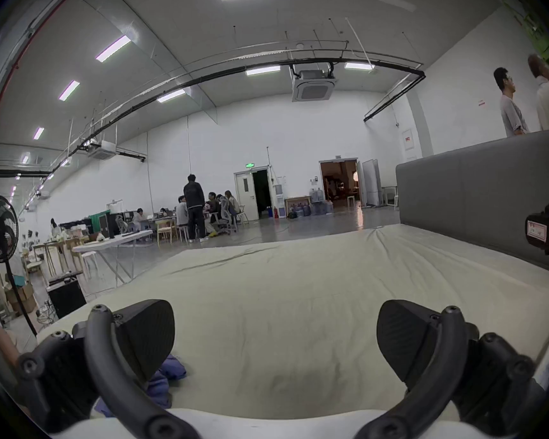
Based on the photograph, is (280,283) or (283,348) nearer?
(283,348)

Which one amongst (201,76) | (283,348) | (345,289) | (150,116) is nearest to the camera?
(283,348)

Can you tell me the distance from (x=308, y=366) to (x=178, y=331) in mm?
397

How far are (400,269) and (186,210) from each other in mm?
4878

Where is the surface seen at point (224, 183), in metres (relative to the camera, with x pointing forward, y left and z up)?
(7.071, 2.040, 1.432)

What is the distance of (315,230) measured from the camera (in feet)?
13.93

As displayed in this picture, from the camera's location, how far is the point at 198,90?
4.96 meters

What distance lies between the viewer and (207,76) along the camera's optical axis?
2912 millimetres

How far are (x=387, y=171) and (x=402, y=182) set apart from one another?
22.330 ft

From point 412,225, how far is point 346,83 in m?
7.28

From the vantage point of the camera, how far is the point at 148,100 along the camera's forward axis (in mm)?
3093

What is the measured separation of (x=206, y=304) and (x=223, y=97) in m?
7.64

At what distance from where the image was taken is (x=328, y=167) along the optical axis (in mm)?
7233

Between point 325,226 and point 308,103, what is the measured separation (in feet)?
17.54

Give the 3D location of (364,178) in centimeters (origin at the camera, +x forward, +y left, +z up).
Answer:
(650.3, -356.0, 158.6)

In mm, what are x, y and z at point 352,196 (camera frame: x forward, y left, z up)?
(7489, -3444, 1015)

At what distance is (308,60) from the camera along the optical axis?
274.3 centimetres

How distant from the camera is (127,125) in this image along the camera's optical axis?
5.62 meters

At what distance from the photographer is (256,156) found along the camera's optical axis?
686.6cm

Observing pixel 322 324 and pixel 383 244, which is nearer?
pixel 322 324

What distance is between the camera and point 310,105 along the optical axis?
6.40 meters

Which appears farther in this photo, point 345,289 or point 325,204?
point 325,204

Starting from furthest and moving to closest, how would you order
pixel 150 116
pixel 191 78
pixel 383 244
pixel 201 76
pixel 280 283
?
1. pixel 150 116
2. pixel 191 78
3. pixel 201 76
4. pixel 383 244
5. pixel 280 283
